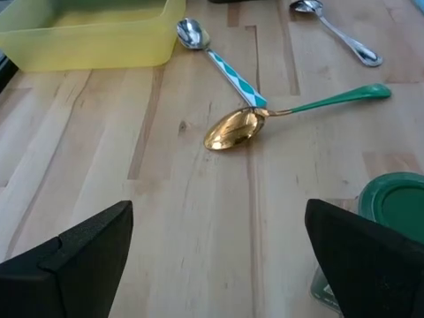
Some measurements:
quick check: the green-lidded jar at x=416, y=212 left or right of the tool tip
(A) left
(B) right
B

